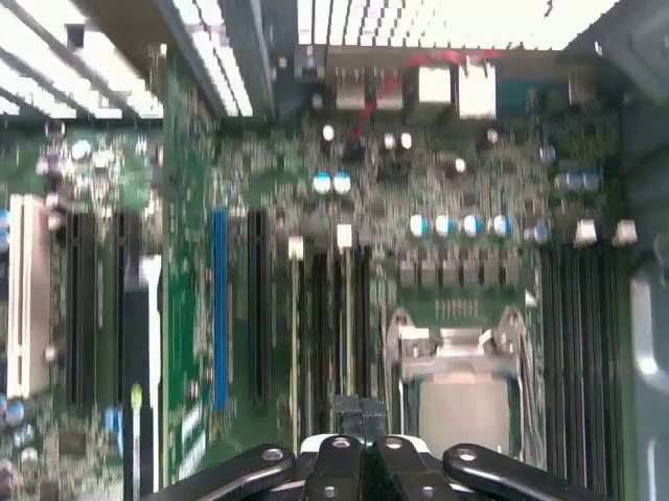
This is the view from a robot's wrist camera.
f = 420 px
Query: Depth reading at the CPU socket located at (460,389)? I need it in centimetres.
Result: 19.7
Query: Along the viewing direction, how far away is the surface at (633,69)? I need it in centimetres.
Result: 16.7
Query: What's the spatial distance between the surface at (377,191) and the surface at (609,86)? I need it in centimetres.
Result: 13.4
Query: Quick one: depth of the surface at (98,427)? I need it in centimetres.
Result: 19.2
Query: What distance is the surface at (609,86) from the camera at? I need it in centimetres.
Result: 21.3
